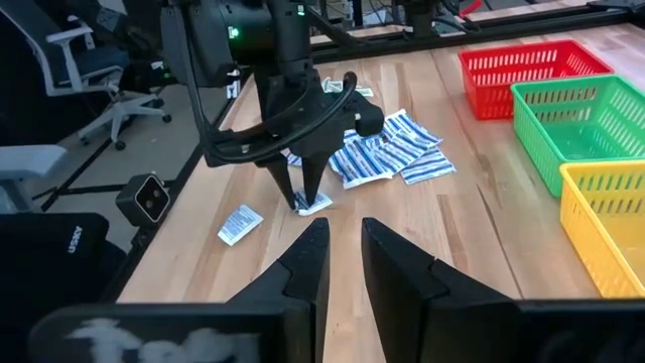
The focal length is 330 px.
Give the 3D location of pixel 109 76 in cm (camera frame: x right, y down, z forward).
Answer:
(-145.1, -71.4, 222.7)

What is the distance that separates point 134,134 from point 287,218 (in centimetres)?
254.1

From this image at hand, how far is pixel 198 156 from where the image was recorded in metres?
0.490

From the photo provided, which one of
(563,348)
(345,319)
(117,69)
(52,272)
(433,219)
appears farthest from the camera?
(117,69)

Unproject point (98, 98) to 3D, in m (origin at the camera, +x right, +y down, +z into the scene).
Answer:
(-1.789, -0.658, 2.609)

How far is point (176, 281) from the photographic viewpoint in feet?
1.055

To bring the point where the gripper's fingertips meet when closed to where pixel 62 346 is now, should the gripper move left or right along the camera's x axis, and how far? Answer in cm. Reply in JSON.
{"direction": "left", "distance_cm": 3.7}

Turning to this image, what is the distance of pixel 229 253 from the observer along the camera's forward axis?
1.106ft

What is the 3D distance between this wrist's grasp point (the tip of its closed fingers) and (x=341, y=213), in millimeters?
246

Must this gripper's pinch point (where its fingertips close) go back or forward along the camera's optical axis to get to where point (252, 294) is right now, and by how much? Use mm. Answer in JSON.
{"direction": "back", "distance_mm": 49}

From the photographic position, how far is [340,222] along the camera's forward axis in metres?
0.345

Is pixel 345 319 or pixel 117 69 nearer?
pixel 345 319

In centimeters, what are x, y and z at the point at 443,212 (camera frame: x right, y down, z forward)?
(12.5, 3.3, 33.2)

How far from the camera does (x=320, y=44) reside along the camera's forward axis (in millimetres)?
711

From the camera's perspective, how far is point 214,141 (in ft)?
0.960

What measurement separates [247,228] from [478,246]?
229mm

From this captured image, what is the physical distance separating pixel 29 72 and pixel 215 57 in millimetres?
2638

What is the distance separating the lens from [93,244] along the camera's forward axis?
2.611ft

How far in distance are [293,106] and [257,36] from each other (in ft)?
0.203

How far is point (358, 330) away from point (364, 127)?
187mm

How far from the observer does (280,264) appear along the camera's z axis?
73 millimetres

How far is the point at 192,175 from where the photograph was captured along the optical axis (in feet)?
1.484

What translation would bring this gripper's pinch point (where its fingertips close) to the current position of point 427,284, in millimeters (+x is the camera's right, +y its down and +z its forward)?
(11, 2, -44)

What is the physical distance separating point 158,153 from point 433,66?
2.054 meters

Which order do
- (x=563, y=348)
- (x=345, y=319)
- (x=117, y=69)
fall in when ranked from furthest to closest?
(x=117, y=69), (x=345, y=319), (x=563, y=348)

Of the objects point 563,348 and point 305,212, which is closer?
point 563,348

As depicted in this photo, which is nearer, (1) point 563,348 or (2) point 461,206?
(1) point 563,348
